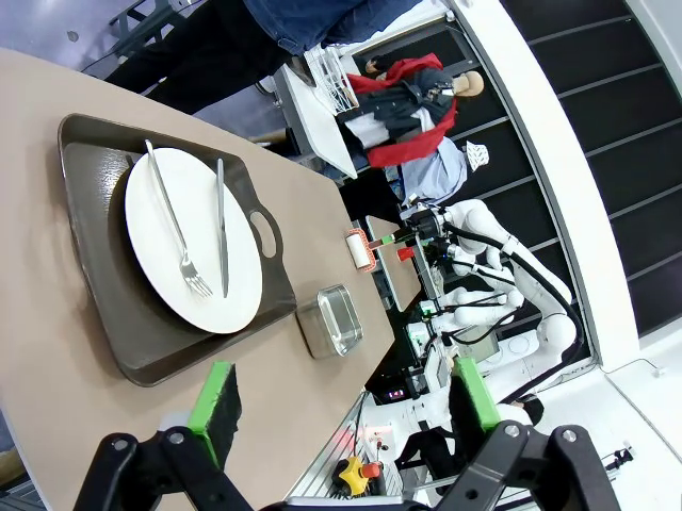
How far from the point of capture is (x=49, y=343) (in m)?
0.25

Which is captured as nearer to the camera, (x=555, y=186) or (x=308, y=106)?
(x=308, y=106)

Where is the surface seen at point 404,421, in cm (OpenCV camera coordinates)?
(19.4, 48.4, 109.4)

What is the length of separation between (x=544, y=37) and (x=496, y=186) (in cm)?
206.5

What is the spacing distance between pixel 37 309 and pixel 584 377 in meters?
5.26

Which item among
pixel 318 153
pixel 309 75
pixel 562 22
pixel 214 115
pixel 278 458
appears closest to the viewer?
pixel 278 458

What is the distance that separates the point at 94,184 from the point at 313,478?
2.467 ft

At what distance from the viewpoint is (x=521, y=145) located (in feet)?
14.17

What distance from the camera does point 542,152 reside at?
4.00 metres

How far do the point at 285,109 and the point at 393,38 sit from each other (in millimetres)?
3985

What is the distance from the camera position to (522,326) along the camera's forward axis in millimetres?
4620

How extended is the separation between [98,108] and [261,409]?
17.64 inches

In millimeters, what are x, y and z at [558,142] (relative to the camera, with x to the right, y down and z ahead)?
(2575, -1405, 3918)

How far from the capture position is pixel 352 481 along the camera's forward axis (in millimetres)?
839

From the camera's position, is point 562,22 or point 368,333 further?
point 562,22

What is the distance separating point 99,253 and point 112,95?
0.23 metres

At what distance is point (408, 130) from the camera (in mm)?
1963

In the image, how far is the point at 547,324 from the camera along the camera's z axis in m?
1.03

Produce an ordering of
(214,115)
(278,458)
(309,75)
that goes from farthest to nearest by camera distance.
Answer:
(214,115), (309,75), (278,458)

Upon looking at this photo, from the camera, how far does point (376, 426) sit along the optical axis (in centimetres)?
111.2

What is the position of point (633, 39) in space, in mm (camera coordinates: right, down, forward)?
(3796, -2869, 3349)

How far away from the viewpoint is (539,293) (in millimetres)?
1041

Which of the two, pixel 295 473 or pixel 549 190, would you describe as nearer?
pixel 295 473
